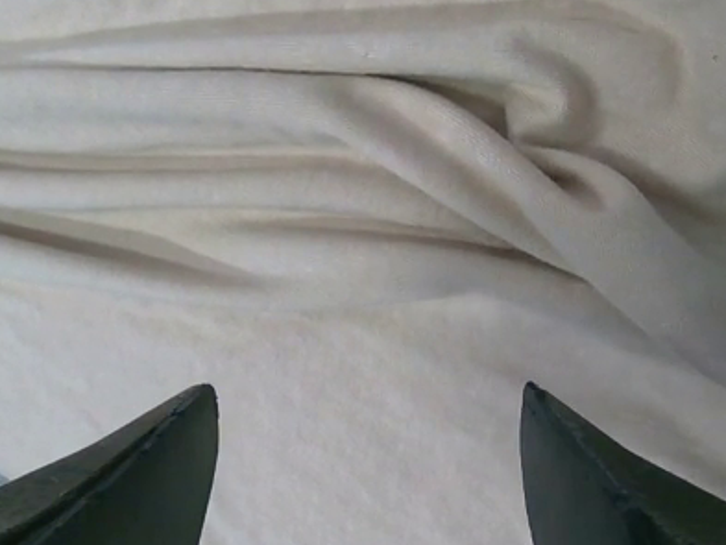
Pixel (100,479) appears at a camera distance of 3.7 inches.
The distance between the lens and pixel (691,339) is 6.2 inches.
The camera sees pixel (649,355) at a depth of 6.4 inches.
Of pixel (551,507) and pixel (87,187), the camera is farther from pixel (87,187).
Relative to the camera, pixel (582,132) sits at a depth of 6.2 inches.
